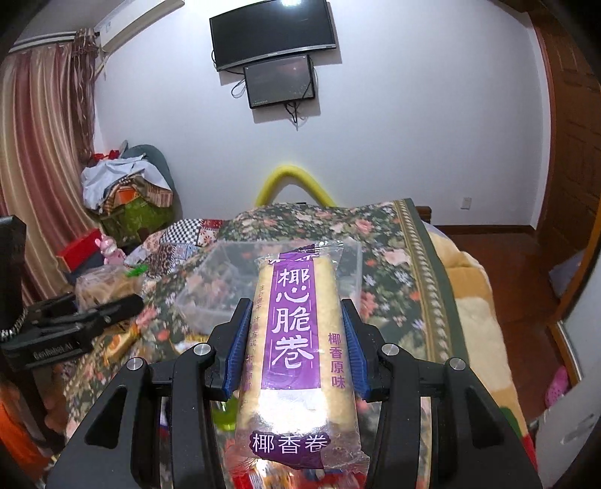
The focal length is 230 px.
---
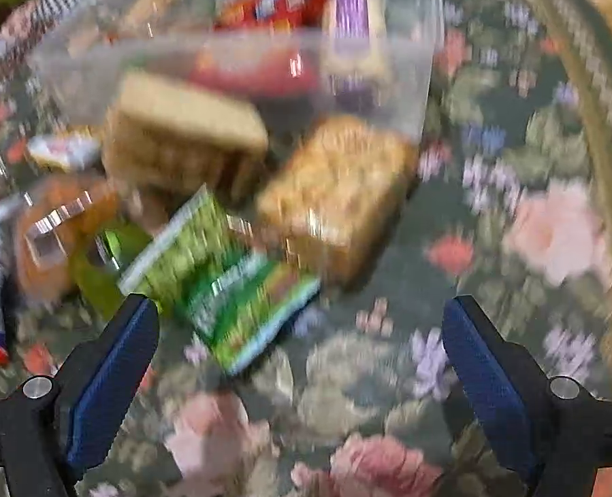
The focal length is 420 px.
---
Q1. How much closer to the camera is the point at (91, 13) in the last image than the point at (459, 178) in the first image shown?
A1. 99.2 cm

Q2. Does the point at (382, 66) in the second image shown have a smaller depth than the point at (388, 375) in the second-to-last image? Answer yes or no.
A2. No

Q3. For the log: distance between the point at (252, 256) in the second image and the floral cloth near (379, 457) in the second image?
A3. Approx. 9.5 cm

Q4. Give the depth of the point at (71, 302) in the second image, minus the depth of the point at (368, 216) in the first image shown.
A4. -39.7 cm

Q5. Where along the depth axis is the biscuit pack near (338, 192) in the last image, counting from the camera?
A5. Approx. 17.0 cm

